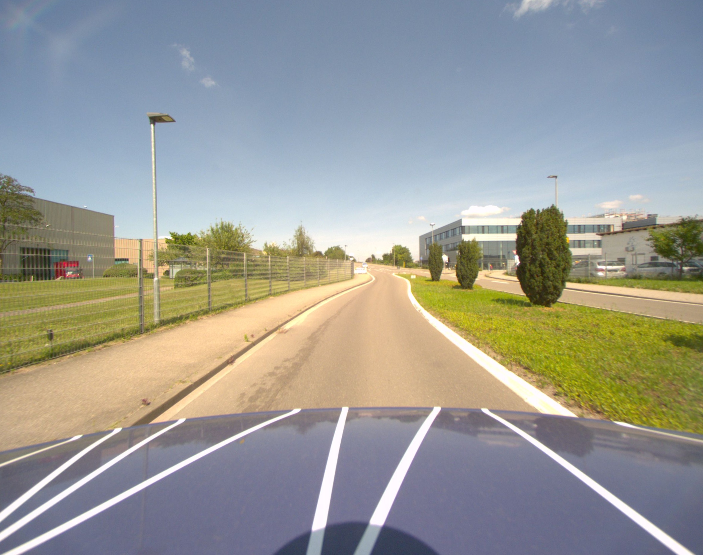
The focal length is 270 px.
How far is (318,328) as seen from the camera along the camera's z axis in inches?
303

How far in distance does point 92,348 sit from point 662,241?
77.8 ft

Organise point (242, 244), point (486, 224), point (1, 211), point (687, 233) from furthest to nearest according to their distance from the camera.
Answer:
point (486, 224) → point (1, 211) → point (242, 244) → point (687, 233)

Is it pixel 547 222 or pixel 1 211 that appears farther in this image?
pixel 1 211

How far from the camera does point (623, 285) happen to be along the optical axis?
51.4ft

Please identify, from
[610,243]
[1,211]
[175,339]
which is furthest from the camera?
[610,243]

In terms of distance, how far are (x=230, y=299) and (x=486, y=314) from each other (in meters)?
10.1

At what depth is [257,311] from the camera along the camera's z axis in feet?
32.9

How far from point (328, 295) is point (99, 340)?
34.9 ft

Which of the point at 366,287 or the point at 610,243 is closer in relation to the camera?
the point at 366,287

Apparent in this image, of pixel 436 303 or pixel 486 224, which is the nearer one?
pixel 436 303

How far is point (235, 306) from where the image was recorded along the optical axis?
10.1 meters

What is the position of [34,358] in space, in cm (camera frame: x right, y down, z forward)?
(-524, 134, 441)

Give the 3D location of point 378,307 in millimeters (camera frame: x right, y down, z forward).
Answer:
(1132, 1261, 11614)

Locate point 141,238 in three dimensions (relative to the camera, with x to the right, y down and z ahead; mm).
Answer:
(-49694, -9195, 62964)

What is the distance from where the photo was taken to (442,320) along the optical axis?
803 centimetres

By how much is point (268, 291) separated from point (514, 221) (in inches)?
3215

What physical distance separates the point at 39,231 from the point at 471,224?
8836 centimetres

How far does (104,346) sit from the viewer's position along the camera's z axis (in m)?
5.10

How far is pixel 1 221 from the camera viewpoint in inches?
1240

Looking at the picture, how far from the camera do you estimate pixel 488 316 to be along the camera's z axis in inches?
336

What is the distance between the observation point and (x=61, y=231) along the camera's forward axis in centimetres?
4183

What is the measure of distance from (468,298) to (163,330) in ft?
40.2
